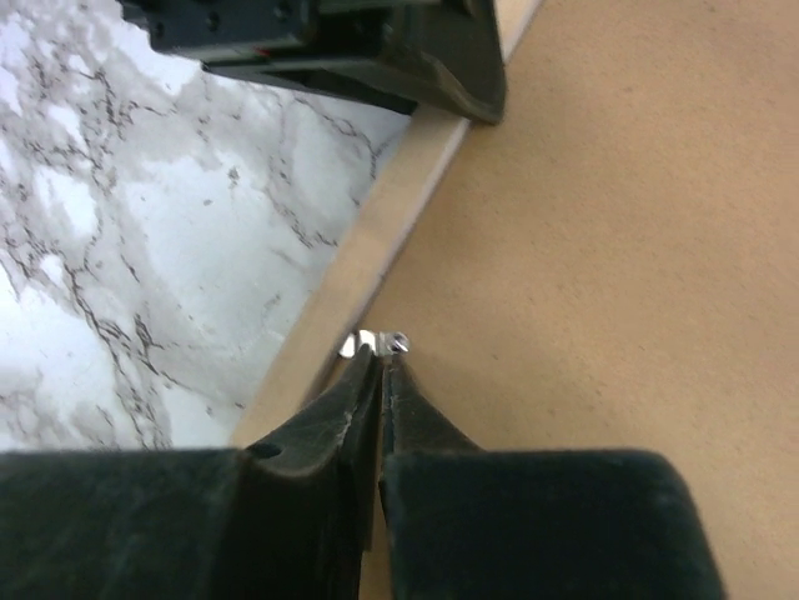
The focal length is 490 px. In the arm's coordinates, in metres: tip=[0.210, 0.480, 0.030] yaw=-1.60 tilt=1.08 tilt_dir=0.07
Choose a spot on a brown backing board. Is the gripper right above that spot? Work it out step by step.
Brown backing board: pixel (592, 284)
Spot straight below the gripper: (391, 370)
Offset right in the image ≈ 0.063 m
Offset up in the image ≈ 0.023 m
Image right, in the arm's axes = (cos(yaw), sin(yaw)) = (cos(-1.60), sin(-1.60)) = (-0.029, -1.000)
Image up, in the arm's axes = (-sin(yaw), cos(yaw)) = (1.000, -0.029)
Move = offset right * image right + offset up * image up = 0.063 * (-0.029, -1.000) + 0.023 * (1.000, -0.029) = (0.021, -0.064) m
Target = tip + move = (0.210, 0.480) + (0.021, -0.064) = (0.231, 0.416) m
Distance to move = sqrt(0.021^2 + (-0.064)^2) = 0.067 m
Lined up (within 0.02 m)? 0.067 >= 0.02, so no
